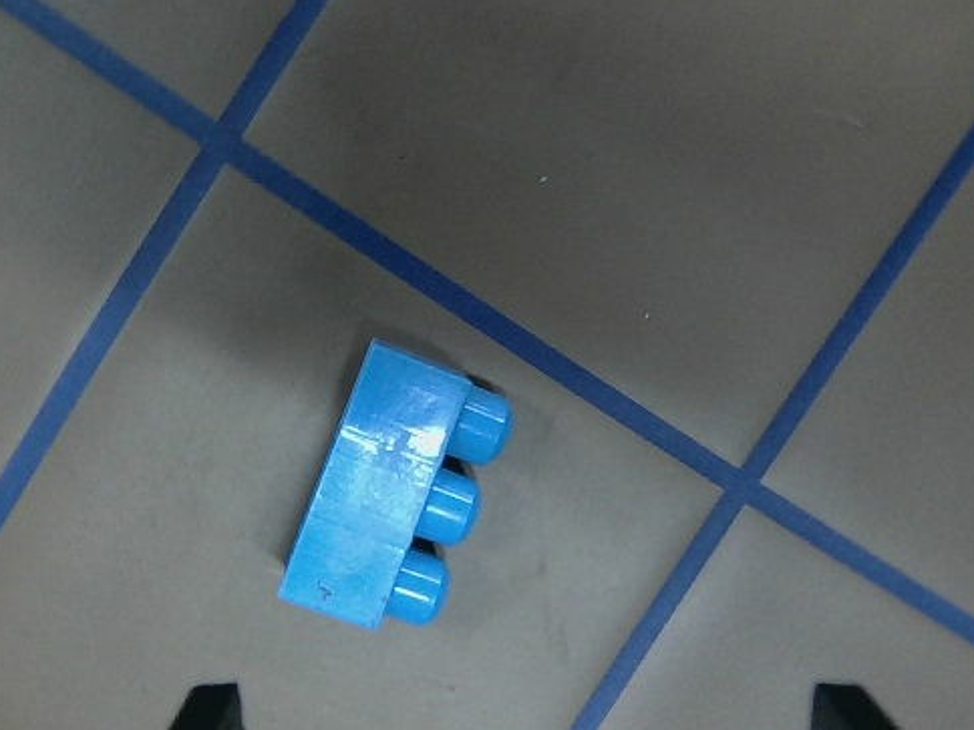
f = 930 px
- Let's figure out how wide the blue block is.
- ~5.4 centimeters
- Checking: how far is the blue block from my camera right now?
- ~32.1 centimeters
- What's the biggest dimension of the blue block?
- ~9.4 centimeters
